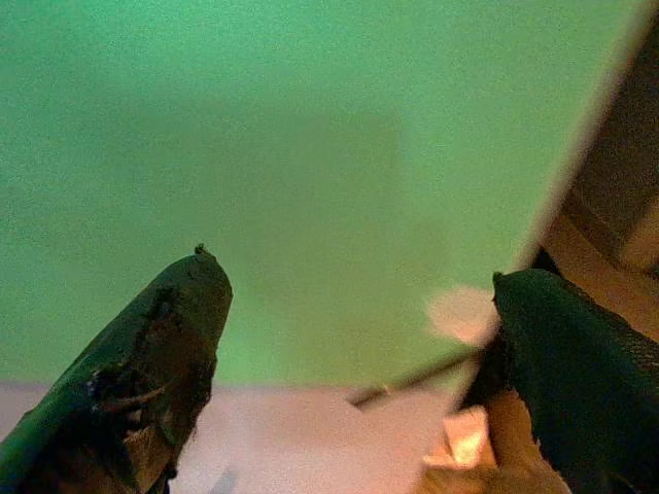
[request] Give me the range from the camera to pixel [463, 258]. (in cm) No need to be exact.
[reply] 23 cm
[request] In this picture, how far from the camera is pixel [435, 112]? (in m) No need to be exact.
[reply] 0.18 m
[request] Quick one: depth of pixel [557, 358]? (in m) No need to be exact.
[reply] 0.08 m
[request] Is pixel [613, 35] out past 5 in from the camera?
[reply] yes
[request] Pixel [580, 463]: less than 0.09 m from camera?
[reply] yes
